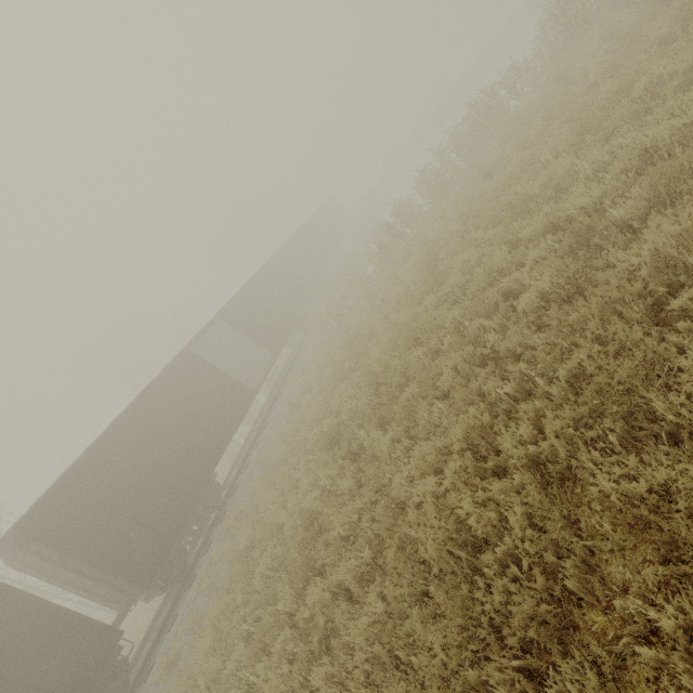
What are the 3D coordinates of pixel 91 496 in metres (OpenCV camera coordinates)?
(-7.31, 4.30, 9.93)

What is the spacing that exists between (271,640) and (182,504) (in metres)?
6.52

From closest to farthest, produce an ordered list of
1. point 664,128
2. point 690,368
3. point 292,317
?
1. point 690,368
2. point 664,128
3. point 292,317

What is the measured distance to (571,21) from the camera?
38.1ft

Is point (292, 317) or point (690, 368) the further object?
point (292, 317)

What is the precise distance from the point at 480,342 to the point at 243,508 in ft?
29.4

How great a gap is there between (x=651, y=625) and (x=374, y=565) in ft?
10.1

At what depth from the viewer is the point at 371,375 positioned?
9.48m

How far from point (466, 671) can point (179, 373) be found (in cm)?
1355

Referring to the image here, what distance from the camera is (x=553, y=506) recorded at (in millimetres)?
3199

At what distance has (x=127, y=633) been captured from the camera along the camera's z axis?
1464 centimetres

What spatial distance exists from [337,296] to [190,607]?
13457 mm

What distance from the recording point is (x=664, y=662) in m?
2.31

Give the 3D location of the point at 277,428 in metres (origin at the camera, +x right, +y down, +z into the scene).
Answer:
(-2.82, 3.36, 14.23)

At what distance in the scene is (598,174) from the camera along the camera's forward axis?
618 cm

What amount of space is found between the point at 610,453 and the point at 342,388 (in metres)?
7.58

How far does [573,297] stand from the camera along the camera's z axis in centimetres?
501

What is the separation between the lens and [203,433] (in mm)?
13062

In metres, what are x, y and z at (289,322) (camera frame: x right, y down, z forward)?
(-3.35, -1.43, 20.41)

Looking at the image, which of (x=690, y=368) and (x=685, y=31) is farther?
(x=685, y=31)

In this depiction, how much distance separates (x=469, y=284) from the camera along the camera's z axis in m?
7.78

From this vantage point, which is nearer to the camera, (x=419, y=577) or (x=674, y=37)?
(x=419, y=577)

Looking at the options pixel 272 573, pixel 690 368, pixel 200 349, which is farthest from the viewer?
pixel 200 349
